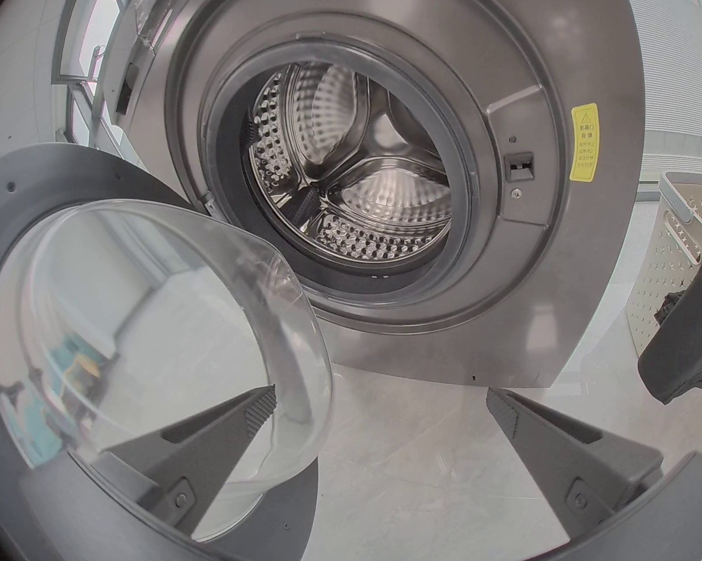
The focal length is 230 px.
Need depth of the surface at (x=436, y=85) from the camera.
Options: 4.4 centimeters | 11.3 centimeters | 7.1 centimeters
11.3 centimeters
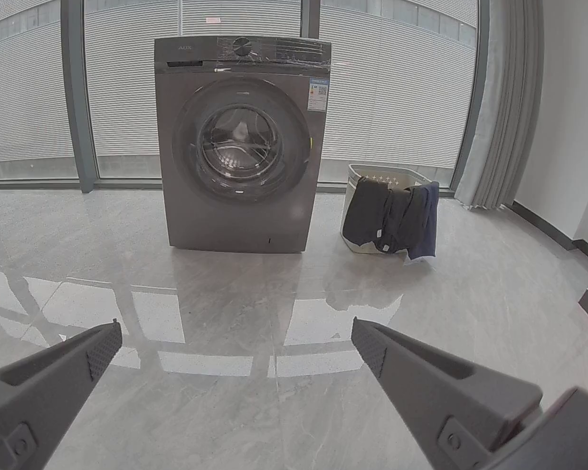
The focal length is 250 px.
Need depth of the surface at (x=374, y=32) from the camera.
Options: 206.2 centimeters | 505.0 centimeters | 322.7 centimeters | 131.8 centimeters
131.8 centimeters
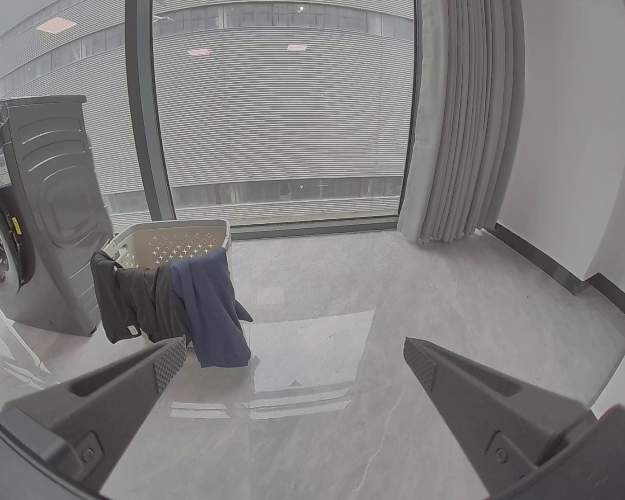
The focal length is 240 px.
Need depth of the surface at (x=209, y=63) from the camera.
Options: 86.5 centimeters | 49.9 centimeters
86.5 centimeters
